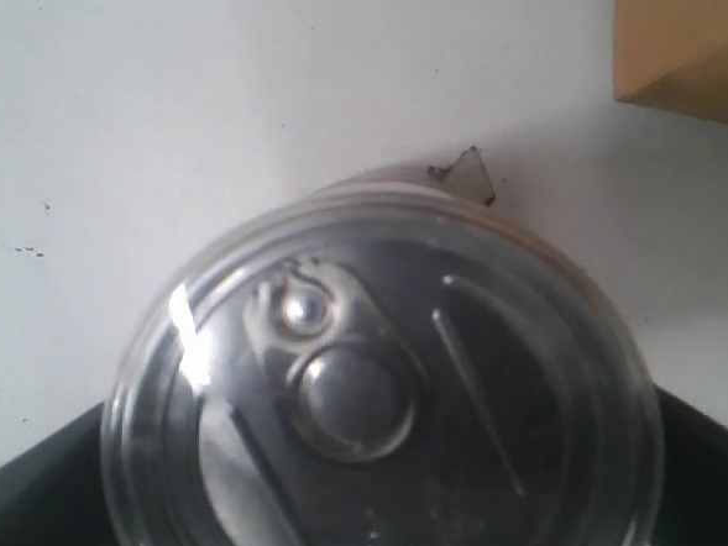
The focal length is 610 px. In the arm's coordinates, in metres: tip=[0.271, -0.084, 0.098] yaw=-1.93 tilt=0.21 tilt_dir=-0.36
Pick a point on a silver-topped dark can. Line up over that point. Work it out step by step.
Silver-topped dark can: pixel (382, 409)
Going straight down, the gripper lands at: (387, 430)
Gap right in the picture ≈ -0.001 m
Gap up in the picture ≈ 0.018 m
Picture right, in the arm's axes = (cos(yaw), sin(yaw)) = (cos(-1.93), sin(-1.93)) = (-0.352, -0.936)
Picture up, in the arm's axes = (-sin(yaw), cos(yaw)) = (0.936, -0.352)
Move = gap right × picture right + gap up × picture up = -0.001 × (-0.352, -0.936) + 0.018 × (0.936, -0.352) = (0.017, -0.005) m
New position = tip + move = (0.271, -0.084) + (0.017, -0.005) = (0.288, -0.089) m
Length of the move = √(0.017² + (-0.005)²) = 0.018 m
Lined up to begin with (within 0.02 m)? 0.018 < 0.02, so yes
